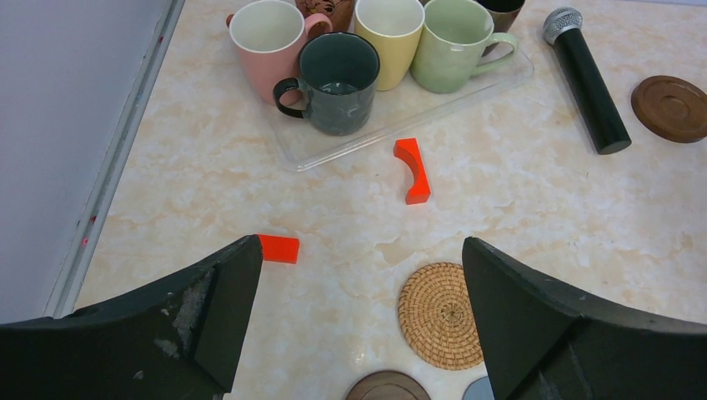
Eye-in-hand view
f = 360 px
the small red block located at x=281, y=247 left/right of gripper - Left.
the mug located at x=339, y=62 left/right of gripper - Left.
the woven coaster located at x=435, y=317 left/right of gripper - Right.
